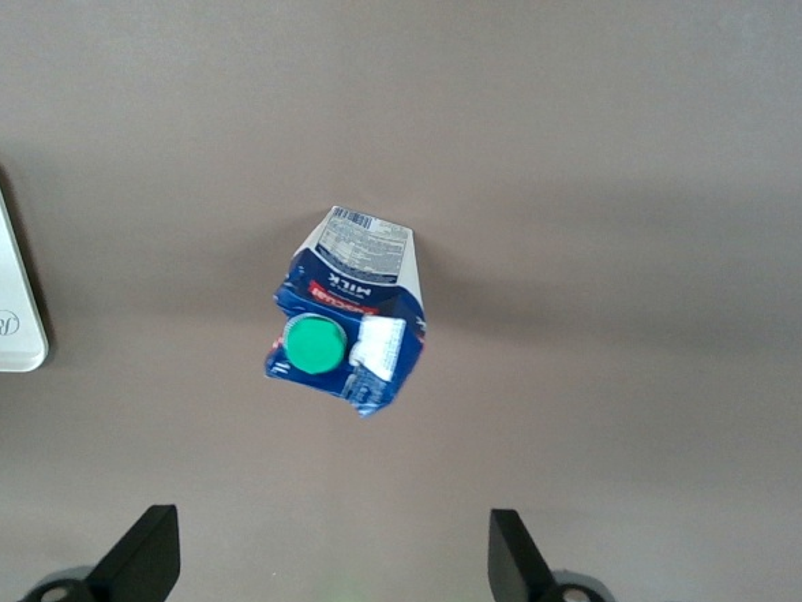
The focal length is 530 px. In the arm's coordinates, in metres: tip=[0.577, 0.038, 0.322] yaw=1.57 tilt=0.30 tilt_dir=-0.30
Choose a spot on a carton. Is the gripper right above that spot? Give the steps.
Carton: at (351, 328)
Where the gripper would land: (373, 346)
Gap right in the picture ≈ -0.012 m
Gap up in the picture ≈ 0.008 m
Picture right, in the arm's axes = (cos(yaw), sin(yaw)) = (cos(1.57), sin(1.57)) = (0.001, 1.000)
Picture up, in the arm's axes = (-sin(yaw), cos(yaw)) = (-1.000, 0.001)
Move = gap right * picture right + gap up * picture up = -0.012 * (0.001, 1.000) + 0.008 * (-1.000, 0.001) = (-0.008, -0.012) m
Target = tip + move = (0.577, 0.038) + (-0.008, -0.012) = (0.569, 0.026) m
Distance to move = sqrt((-0.008)^2 + (-0.012)^2) = 0.014 m
Lined up (within 0.02 m)? 0.014 < 0.02, so yes
